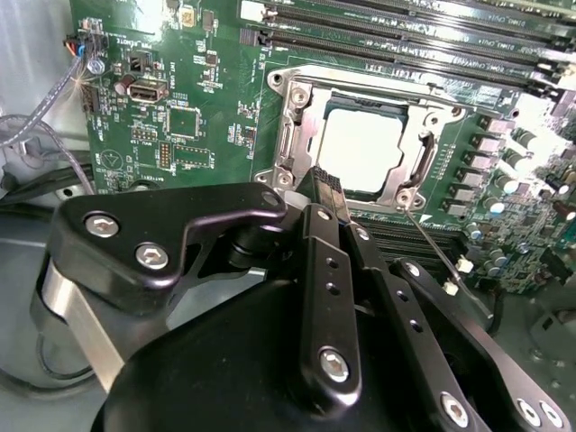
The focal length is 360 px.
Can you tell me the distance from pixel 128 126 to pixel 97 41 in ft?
0.137

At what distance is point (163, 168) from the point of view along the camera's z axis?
0.660 feet

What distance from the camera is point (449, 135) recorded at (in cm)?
19.1

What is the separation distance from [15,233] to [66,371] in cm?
11.7

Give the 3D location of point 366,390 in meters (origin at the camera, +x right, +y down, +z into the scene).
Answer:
(0.016, 0.034, 0.070)

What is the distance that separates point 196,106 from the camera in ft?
0.597

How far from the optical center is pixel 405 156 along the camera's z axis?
18.9cm

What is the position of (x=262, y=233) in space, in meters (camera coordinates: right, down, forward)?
(-0.008, 0.005, 0.109)

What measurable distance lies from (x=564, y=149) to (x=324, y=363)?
0.207 m

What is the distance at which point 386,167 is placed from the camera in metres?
0.192

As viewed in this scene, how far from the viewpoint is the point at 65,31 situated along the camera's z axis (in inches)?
6.89

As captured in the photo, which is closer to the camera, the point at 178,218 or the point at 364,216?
the point at 178,218

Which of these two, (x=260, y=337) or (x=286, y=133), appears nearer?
(x=260, y=337)

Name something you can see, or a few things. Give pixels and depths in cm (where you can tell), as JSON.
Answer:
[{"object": "silvery cpu cover", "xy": [293, 118], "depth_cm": 18.2}, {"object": "thin wire locking lever", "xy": [448, 264]}]

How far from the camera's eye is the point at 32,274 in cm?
20.2

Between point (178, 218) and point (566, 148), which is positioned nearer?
point (178, 218)

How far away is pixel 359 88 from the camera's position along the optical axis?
0.572 feet

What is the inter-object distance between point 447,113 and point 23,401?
23.5 cm
